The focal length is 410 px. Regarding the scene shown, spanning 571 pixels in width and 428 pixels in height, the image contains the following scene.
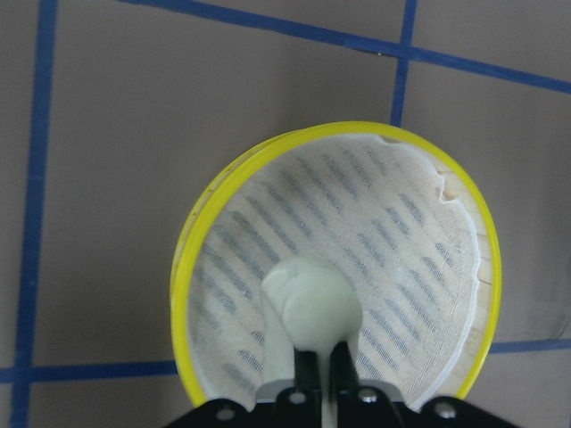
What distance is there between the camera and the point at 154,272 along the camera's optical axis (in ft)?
0.901

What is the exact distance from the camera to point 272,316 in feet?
0.573

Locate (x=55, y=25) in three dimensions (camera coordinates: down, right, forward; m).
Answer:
(-0.112, -0.139, 0.245)

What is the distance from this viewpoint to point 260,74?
0.284 meters

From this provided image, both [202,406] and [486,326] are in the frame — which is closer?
[202,406]

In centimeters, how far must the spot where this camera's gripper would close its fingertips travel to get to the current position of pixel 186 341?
10.0

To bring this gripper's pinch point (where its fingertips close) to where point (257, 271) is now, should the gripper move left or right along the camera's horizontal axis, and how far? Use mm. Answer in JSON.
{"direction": "left", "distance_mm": 33}

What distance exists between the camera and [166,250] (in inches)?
10.85

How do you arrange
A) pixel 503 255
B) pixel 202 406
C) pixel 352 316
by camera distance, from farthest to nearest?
pixel 503 255 > pixel 352 316 > pixel 202 406

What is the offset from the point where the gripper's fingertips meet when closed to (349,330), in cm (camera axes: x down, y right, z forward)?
(-1.2, 1.2, 0.2)

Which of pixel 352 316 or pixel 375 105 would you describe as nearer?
pixel 352 316

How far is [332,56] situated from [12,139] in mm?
214

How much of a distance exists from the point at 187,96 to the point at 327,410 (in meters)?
0.210

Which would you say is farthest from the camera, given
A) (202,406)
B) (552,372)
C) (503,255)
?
(552,372)

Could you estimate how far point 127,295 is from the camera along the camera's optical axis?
0.888 ft

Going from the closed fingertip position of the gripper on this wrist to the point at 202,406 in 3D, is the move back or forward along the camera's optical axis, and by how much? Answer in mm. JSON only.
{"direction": "back", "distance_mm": 53}

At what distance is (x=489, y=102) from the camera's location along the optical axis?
344 millimetres

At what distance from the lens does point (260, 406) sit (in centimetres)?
11.7

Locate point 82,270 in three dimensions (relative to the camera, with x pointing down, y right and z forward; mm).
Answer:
(36, -131, 261)

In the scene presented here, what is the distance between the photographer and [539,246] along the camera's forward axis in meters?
0.375

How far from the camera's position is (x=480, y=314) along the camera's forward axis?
30.1 cm

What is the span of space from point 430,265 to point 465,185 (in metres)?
0.066

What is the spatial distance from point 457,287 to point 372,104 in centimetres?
15.1

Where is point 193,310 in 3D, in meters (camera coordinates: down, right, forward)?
(0.061, -0.060, 0.257)

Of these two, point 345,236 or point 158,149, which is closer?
point 158,149

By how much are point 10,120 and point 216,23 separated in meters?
0.140

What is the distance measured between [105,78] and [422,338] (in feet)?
0.934
